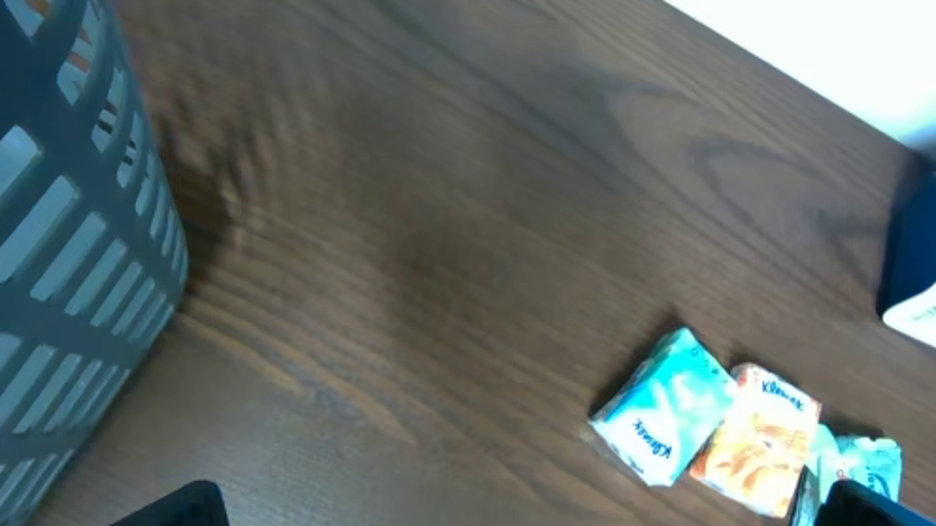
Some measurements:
### In the wrist camera image, what side-to-side and up-down translation aligns the tool tip with the grey slatted basket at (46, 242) in cm?
12.3 cm left, 1.6 cm up

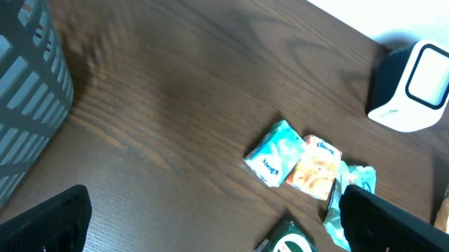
### In the wrist camera image, what side-to-side and up-down translation aligns the tool tip with the grey slatted basket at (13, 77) in cm?
12.0 cm left, 2.1 cm up

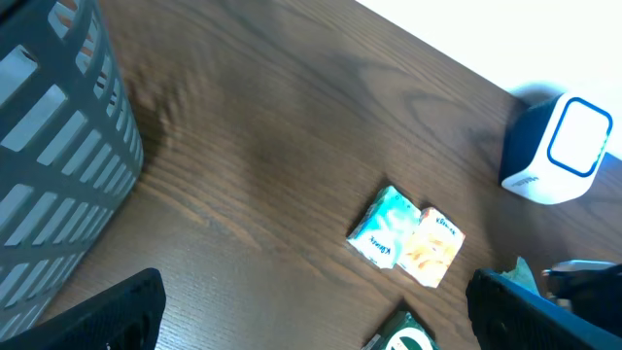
### In the wrist camera image, what side-to-side and up-down translation aligns the tool tip with the grey slatted basket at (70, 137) in cm?
12.1 cm left, 2.1 cm up

